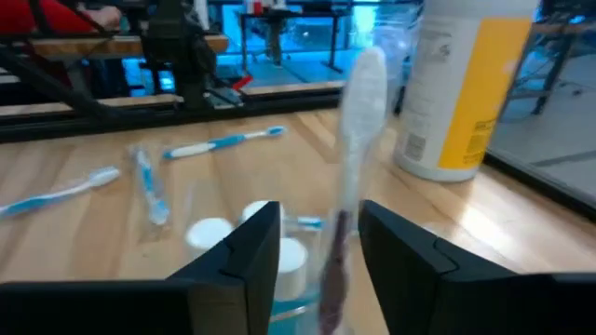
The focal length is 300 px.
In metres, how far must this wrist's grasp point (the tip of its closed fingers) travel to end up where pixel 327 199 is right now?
0.23

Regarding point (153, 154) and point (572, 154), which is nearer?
point (153, 154)

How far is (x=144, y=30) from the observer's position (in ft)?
1.48

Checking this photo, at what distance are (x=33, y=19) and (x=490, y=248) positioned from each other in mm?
1797

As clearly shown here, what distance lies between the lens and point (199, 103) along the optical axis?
523mm

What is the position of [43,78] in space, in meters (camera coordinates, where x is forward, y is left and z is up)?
(0.422, 0.357, 0.121)

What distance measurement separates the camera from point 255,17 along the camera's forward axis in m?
3.69

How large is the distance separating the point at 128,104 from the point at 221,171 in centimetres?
27.7

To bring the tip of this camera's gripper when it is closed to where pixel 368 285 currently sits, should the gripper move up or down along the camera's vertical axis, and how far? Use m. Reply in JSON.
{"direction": "down", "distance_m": 0.078}

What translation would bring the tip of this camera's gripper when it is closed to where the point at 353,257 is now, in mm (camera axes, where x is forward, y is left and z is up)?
(159, -40, -64)

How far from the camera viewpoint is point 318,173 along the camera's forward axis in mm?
386

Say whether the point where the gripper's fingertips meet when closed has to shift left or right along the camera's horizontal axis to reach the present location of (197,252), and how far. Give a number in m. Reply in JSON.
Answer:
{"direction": "left", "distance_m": 0.057}

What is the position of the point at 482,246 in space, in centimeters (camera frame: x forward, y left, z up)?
(28.2, -17.4, -7.6)

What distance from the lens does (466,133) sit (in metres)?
0.34

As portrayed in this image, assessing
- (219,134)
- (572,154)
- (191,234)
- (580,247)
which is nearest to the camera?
(191,234)

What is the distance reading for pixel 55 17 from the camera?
132.4 cm

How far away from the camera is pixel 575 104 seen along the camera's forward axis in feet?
10.96

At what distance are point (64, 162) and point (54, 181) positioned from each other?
0.05 m

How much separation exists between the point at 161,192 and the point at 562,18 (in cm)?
374.8

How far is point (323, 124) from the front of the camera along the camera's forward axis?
52.8 centimetres

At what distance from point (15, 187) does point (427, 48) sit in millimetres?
488

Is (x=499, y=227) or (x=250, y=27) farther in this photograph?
(x=250, y=27)

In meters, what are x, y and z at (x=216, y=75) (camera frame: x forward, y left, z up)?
(0.532, 0.141, 0.156)

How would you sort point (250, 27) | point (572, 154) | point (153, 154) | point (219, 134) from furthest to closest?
1. point (250, 27)
2. point (572, 154)
3. point (219, 134)
4. point (153, 154)

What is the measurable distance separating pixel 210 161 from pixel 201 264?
0.36 metres

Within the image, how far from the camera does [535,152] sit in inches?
91.60

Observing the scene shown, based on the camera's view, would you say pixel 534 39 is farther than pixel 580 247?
Yes
